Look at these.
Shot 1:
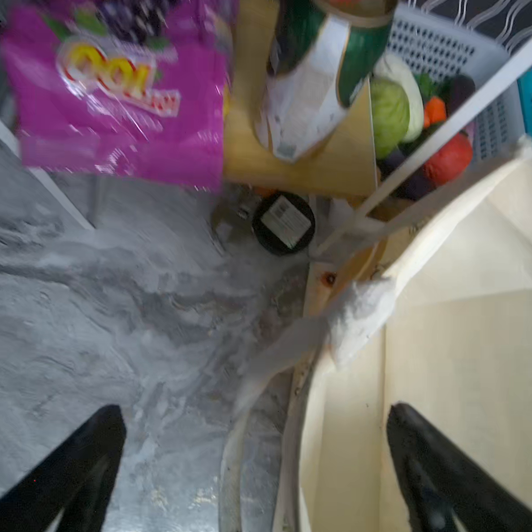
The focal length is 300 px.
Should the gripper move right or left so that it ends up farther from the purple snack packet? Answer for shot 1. right
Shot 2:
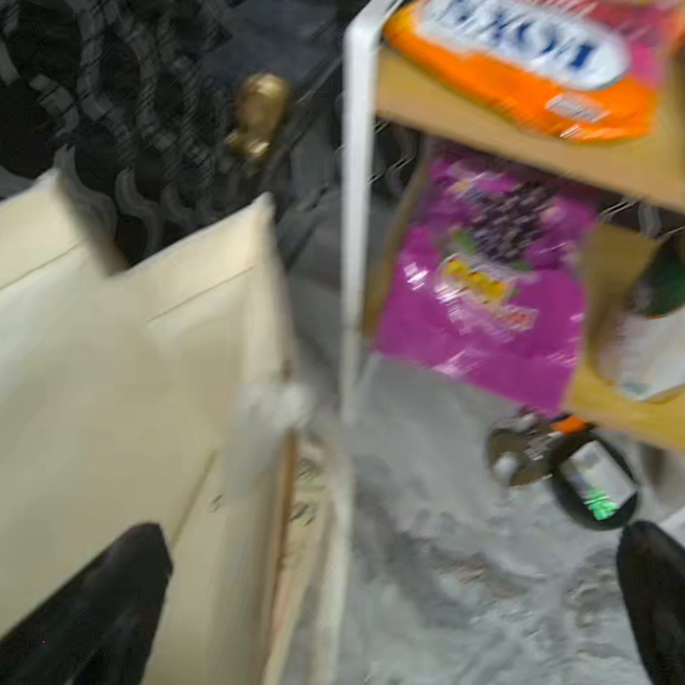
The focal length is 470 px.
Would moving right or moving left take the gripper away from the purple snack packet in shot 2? left
